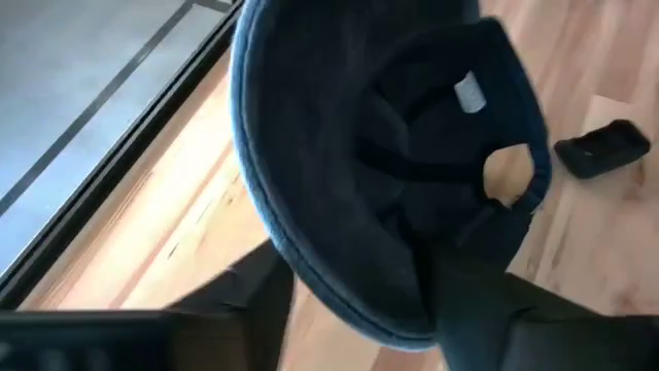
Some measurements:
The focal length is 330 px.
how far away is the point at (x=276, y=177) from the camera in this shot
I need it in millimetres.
~86mm

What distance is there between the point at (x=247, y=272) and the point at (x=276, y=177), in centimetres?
~2.6cm

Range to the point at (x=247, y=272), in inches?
~2.8in

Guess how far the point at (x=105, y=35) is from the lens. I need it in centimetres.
~185.8cm

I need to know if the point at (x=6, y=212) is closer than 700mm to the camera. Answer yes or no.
No

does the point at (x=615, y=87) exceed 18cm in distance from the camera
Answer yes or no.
Yes

